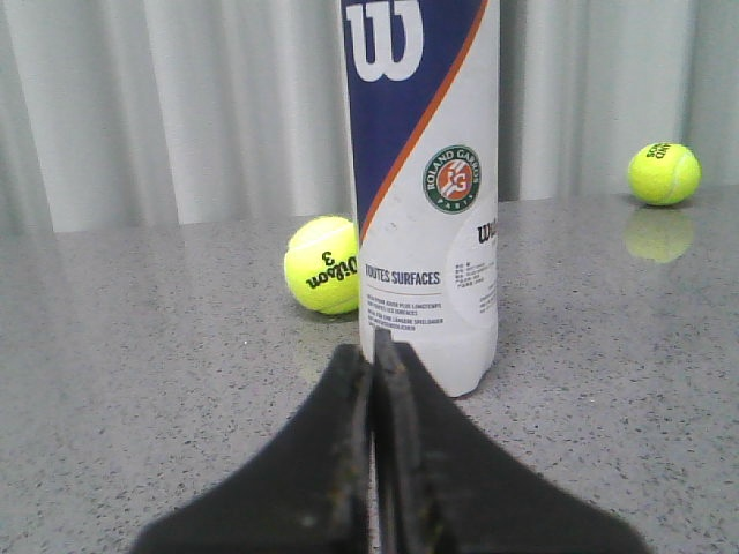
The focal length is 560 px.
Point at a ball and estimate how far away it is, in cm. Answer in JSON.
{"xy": [319, 262], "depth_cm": 36.8}
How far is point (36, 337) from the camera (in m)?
0.399
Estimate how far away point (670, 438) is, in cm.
25.3
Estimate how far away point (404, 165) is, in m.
0.248
